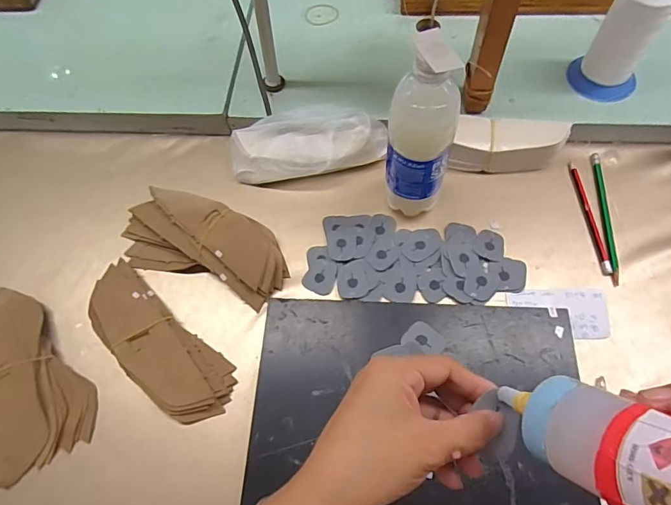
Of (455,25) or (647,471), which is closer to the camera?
(647,471)

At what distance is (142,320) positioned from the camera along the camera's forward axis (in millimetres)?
465

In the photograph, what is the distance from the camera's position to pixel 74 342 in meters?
0.476

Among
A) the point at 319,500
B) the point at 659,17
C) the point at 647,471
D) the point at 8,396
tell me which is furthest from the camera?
the point at 659,17

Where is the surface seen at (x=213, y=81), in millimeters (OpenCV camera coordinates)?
(-161, -225, 600)

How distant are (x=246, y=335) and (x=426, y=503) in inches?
9.17

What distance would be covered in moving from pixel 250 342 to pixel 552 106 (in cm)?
46.1

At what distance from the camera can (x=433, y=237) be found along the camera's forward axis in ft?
1.655

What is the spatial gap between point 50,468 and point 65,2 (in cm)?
65.3

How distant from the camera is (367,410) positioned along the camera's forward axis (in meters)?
0.239

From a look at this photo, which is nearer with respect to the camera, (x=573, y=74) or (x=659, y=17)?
(x=659, y=17)

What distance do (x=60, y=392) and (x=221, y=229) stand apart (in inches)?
8.84

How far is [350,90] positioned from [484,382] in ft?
1.441

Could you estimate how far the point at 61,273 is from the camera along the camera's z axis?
20.24 inches

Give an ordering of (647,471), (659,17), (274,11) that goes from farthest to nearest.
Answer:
(274,11) → (659,17) → (647,471)

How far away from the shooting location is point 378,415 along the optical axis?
237 mm

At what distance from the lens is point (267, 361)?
43.5cm

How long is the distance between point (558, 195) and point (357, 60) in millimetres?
312

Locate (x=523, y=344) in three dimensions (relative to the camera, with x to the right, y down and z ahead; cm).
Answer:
(18.1, 8.9, 42.7)

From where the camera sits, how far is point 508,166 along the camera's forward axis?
52.8 centimetres

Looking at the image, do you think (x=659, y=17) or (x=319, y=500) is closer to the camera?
(x=319, y=500)

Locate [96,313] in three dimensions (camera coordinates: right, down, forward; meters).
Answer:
(-0.253, 0.065, 0.478)

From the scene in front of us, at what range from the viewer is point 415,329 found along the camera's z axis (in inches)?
17.43
